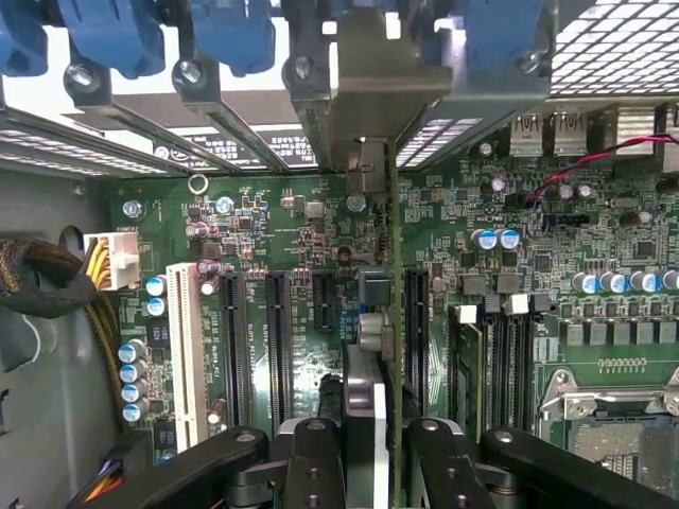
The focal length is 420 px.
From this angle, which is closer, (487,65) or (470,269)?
(487,65)

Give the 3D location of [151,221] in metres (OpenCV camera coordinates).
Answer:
(-0.084, -0.017, 0.186)

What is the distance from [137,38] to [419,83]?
47mm

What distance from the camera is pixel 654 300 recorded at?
0.614 ft

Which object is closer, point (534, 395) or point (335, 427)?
point (335, 427)

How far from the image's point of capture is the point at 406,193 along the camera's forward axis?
18.4cm

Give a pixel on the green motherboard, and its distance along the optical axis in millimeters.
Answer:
[308,228], 186 millimeters

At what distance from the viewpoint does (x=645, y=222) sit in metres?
0.17

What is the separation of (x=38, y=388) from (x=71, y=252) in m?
0.06

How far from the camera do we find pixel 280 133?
0.376 ft

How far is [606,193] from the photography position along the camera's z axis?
0.18 meters

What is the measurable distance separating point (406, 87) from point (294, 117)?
3.3 centimetres

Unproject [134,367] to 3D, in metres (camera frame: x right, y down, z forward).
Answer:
(-0.090, 0.048, 0.183)

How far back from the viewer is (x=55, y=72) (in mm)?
75

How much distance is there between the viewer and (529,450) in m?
0.09

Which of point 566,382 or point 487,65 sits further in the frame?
point 566,382

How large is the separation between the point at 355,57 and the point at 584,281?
0.503 ft

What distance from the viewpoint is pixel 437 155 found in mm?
146
